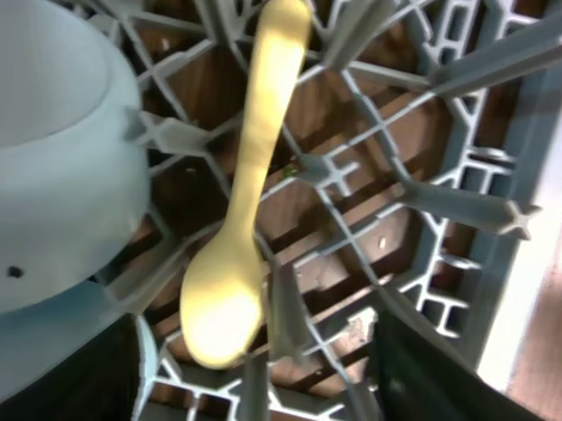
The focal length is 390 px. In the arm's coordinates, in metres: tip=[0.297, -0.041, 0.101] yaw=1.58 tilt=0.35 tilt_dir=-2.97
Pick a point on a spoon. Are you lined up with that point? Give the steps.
Spoon: pixel (221, 291)
Spot straight below the gripper: (259, 268)
Offset right in the image ≈ -0.016 m
Offset up in the image ≈ -0.009 m
Image right, in the arm's axes = (cos(yaw), sin(yaw)) = (cos(1.58), sin(1.58)) = (-0.009, 1.000)
Image up, in the arm's axes = (-sin(yaw), cos(yaw)) = (-1.000, -0.009)
Move = offset right × image right + offset up × image up = -0.016 × (-0.009, 1.000) + (-0.009) × (-1.000, -0.009) = (0.009, -0.016) m
New position = tip + move = (0.297, -0.041) + (0.009, -0.016) = (0.306, -0.057) m
Length of the move = √(0.009² + (-0.016)²) = 0.018 m
Lined up (within 0.02 m)? 0.018 < 0.02, so yes
